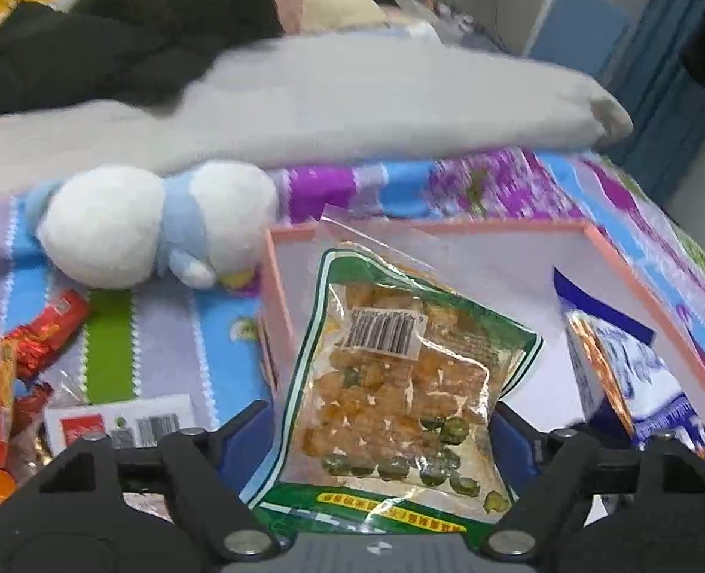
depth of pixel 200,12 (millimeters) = 632
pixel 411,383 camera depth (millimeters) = 137
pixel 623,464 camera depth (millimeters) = 79
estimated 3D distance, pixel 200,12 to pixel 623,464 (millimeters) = 818
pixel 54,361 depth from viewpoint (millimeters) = 318
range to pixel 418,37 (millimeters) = 921
